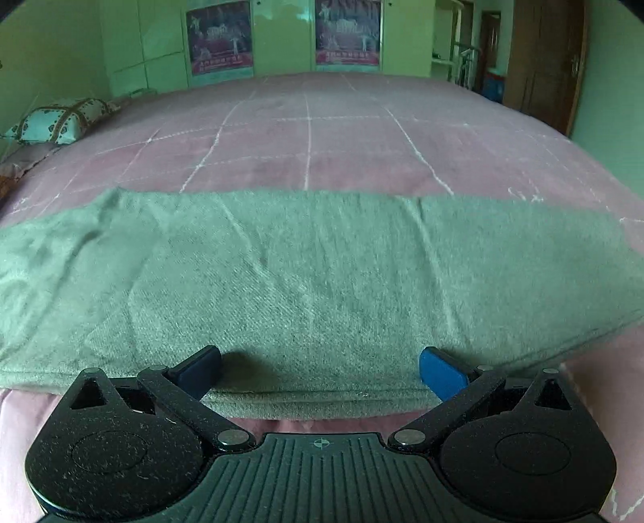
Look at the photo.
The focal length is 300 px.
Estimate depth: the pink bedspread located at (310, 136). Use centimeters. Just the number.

37.1

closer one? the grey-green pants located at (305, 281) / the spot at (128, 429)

spot at (128, 429)

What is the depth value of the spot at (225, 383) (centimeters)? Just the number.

13.0

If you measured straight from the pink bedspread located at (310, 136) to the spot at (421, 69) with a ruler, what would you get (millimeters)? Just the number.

1693

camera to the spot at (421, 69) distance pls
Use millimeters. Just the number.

1474

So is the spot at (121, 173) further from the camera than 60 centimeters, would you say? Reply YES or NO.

NO

